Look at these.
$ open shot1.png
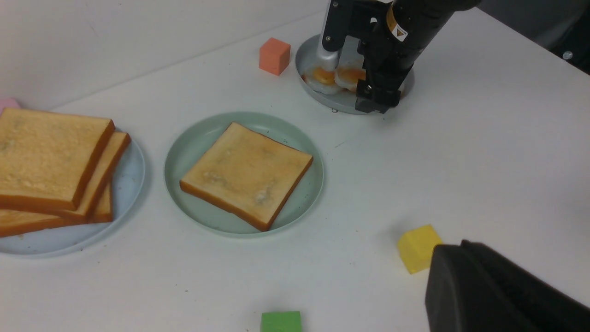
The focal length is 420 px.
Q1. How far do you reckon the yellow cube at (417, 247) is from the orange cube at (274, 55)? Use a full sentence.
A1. A straight line from the yellow cube at (417, 247) to the orange cube at (274, 55) would be 34.2cm long.

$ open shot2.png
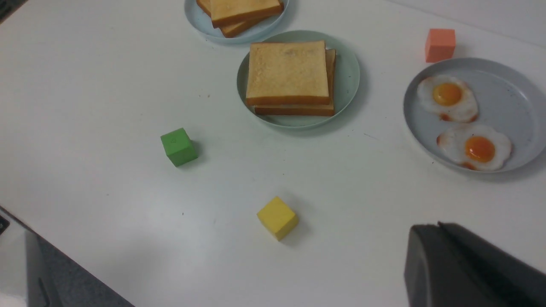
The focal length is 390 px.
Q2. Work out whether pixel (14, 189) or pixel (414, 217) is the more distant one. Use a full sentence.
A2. Measured from the camera, the farther of pixel (14, 189) and pixel (414, 217) is pixel (14, 189).

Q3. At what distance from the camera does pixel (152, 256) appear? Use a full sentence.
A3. The range from the camera to pixel (152, 256) is 49.7cm.

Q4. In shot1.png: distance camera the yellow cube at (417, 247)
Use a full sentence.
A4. Measured from the camera, the yellow cube at (417, 247) is 43.3cm away.

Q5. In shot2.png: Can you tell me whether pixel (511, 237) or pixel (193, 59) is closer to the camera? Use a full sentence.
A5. Comparing pixel (511, 237) and pixel (193, 59), the smaller distance from the camera belongs to pixel (511, 237).

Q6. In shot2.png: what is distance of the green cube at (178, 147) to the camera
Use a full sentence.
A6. Measured from the camera, the green cube at (178, 147) is 52.7cm away.

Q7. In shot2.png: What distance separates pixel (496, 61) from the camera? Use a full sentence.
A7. The depth of pixel (496, 61) is 57.9cm.

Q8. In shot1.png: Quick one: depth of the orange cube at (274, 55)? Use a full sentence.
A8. The orange cube at (274, 55) has a depth from the camera of 60.9cm.

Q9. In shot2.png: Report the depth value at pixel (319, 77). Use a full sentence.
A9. Along the camera's viewing axis, pixel (319, 77) is 54.2cm out.

